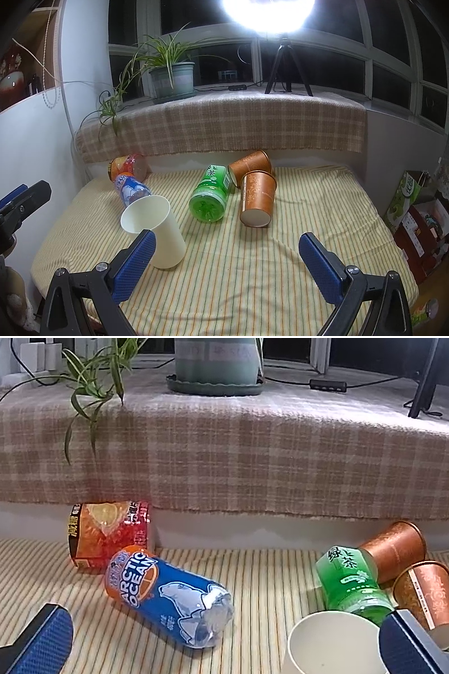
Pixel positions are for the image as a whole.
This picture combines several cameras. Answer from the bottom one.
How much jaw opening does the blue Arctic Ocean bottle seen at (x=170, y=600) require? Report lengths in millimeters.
I'd put it at 63 millimeters.
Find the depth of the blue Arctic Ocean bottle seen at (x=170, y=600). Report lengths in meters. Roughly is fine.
It's roughly 0.33 meters from the lens.
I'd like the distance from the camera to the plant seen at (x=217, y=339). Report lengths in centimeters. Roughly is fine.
Approximately 49 centimeters.
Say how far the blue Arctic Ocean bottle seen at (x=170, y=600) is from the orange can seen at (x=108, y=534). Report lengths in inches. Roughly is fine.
5 inches or so.
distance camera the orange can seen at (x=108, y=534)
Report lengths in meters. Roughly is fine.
It's roughly 0.42 meters from the lens.
